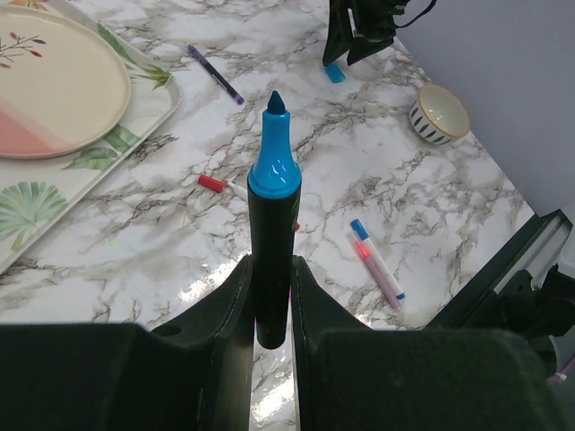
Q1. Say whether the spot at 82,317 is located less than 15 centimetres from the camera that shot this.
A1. no

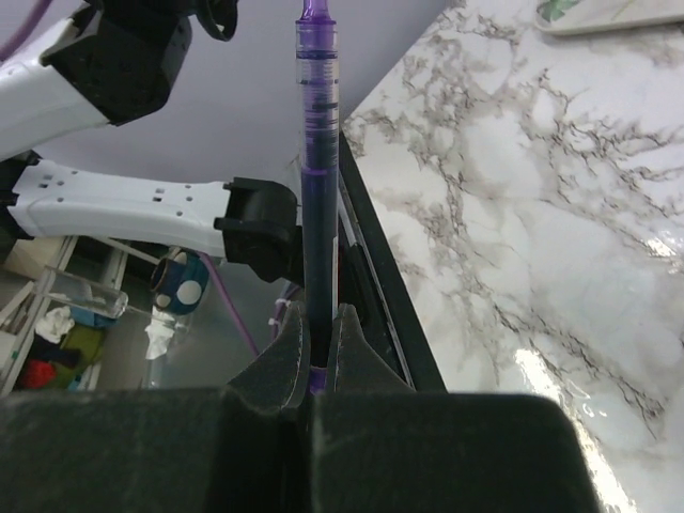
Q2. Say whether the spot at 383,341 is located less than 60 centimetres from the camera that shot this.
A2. yes

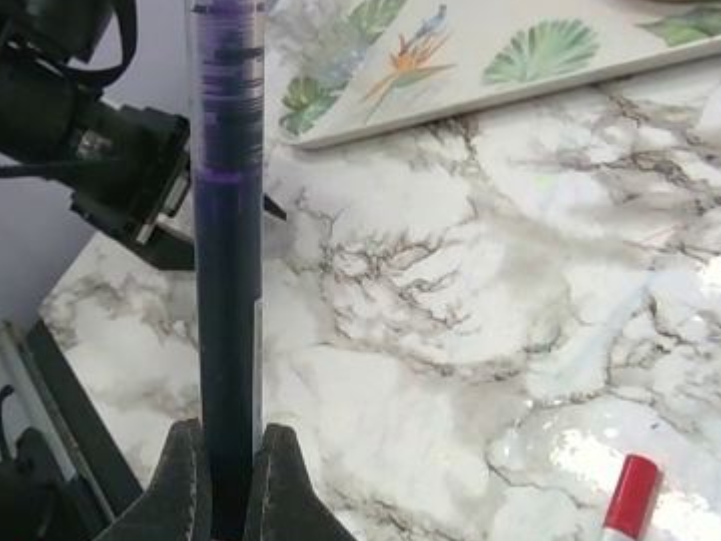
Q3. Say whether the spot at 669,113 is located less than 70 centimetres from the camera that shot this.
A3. yes

